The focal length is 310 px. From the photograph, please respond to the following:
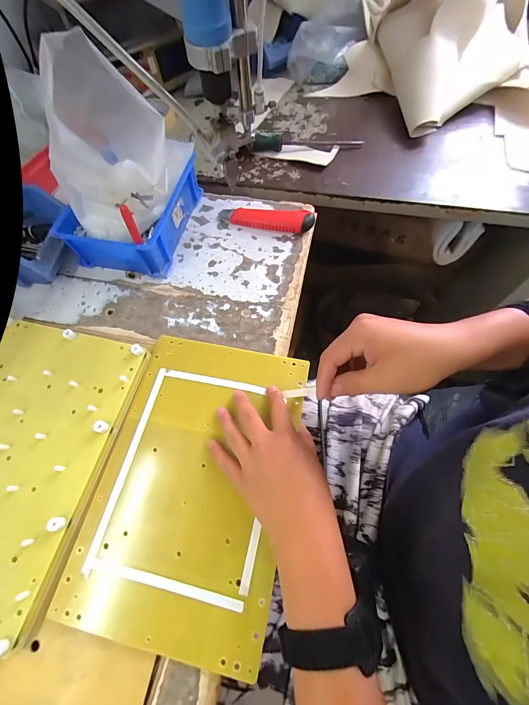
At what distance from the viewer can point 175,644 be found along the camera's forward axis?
26.6 cm

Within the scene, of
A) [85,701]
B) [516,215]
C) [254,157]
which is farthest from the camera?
[254,157]

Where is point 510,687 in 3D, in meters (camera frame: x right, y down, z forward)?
(0.139, 0.190, 0.175)

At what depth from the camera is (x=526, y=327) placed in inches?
10.41

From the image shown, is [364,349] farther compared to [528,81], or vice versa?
[528,81]

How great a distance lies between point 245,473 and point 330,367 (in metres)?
0.129

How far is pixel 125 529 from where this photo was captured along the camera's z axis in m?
0.308

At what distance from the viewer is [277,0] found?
62.6 centimetres

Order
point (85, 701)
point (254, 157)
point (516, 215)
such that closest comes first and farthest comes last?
point (85, 701) → point (516, 215) → point (254, 157)

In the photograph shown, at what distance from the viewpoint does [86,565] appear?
294 millimetres

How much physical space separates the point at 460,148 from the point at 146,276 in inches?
23.42

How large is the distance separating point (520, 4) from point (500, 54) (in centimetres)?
9.5

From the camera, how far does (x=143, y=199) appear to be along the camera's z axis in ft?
1.233

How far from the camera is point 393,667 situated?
32.0 cm

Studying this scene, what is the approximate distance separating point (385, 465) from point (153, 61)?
81.3 cm

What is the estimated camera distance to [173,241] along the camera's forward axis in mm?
458

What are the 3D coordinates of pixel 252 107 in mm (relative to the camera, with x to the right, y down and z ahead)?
(-12, -256, 322)

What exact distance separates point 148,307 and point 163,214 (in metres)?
0.135

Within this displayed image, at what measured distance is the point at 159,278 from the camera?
1.448ft

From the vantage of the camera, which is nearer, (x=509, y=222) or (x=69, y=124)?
(x=69, y=124)

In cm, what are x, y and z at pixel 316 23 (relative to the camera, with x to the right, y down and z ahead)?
(9.9, -63.5, 59.6)

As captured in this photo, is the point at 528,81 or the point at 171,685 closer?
the point at 171,685

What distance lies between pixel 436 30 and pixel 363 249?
420 millimetres
